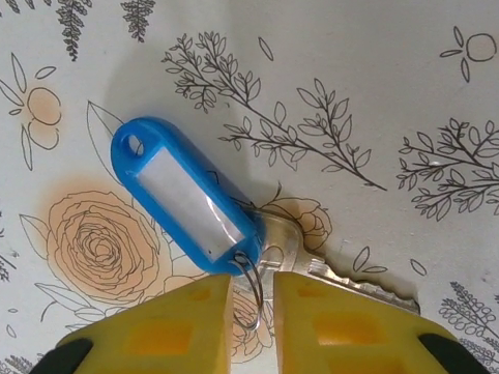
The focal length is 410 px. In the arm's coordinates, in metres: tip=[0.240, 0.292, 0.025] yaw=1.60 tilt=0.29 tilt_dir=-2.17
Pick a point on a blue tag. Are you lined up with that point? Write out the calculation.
Blue tag: at (178, 202)
Where the gripper would land: (262, 266)
Gap right in the image ≈ -0.022 m
Gap up in the image ≈ 0.017 m
Image right, in the arm's axes = (cos(yaw), sin(yaw)) = (cos(1.60), sin(1.60)) = (-0.029, 1.000)
Image up, in the arm's axes = (-sin(yaw), cos(yaw)) = (-1.000, -0.029)
Move = gap right × image right + gap up × image up = -0.022 × (-0.029, 1.000) + 0.017 × (-1.000, -0.029) = (-0.016, -0.022) m
Goal = tip + move = (0.240, 0.292) + (-0.016, -0.022) = (0.224, 0.270) m
Length of the move = √((-0.016)² + (-0.022)²) = 0.027 m
Lined up (within 0.02 m)? 0.027 ≥ 0.02, so no
